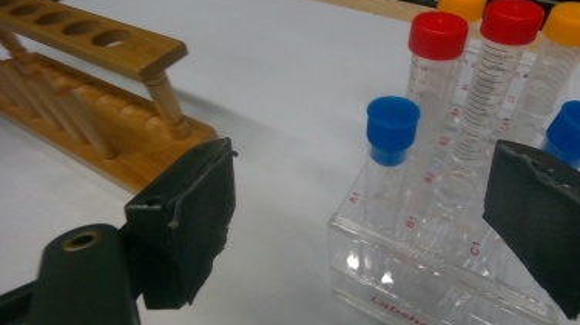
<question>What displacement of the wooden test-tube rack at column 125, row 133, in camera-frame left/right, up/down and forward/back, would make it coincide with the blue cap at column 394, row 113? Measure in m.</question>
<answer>0.170m right, then 0.003m up, then 0.144m back</answer>
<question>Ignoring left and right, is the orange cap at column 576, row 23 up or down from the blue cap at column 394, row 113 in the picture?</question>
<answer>Up</answer>
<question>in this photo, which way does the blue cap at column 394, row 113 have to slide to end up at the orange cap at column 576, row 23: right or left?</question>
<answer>Right</answer>
